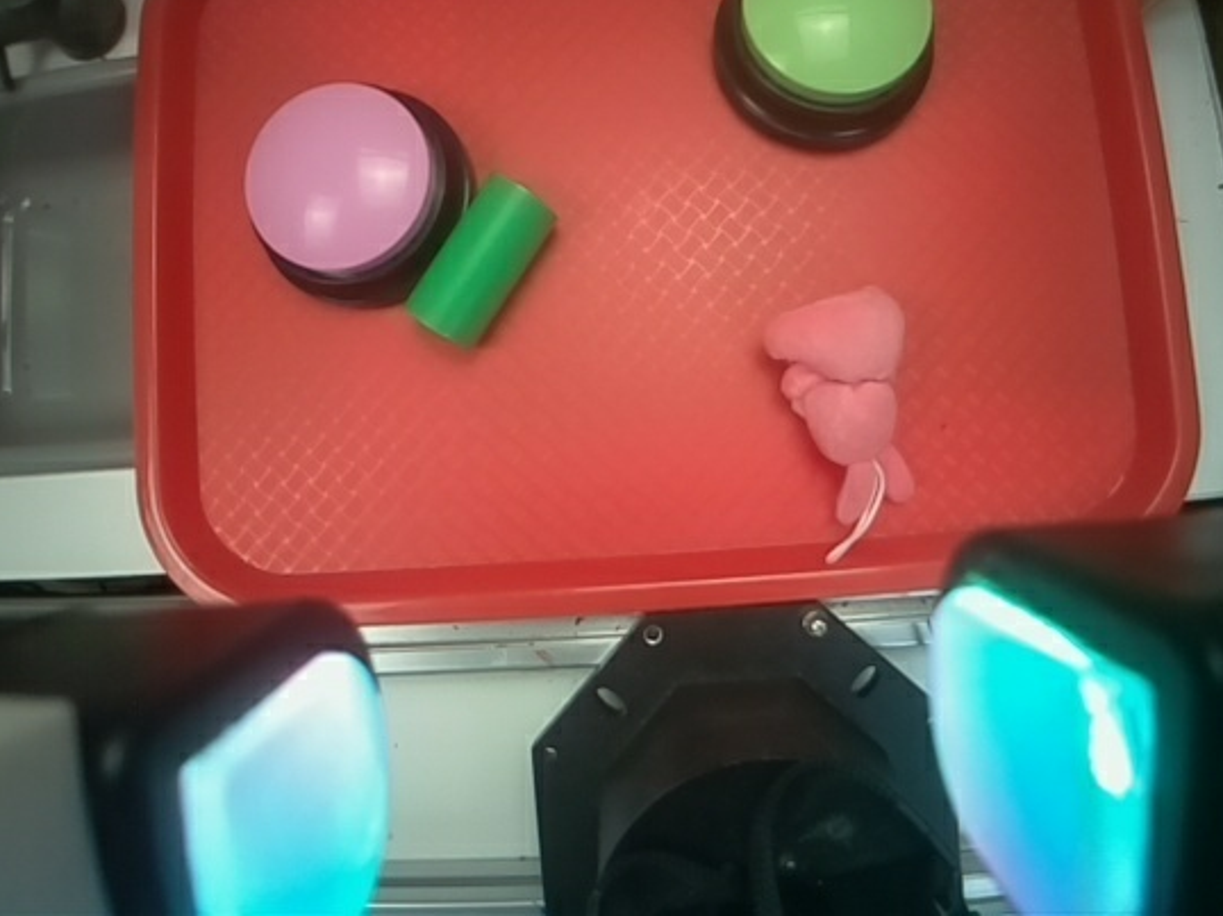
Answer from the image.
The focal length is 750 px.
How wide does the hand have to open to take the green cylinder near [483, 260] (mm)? 29
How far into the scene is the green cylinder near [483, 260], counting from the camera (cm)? 26.9
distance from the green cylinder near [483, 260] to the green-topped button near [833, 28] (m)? 0.154
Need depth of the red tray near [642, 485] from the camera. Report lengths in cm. 29.0
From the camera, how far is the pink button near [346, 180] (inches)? 10.3
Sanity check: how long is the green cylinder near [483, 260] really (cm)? 6.2
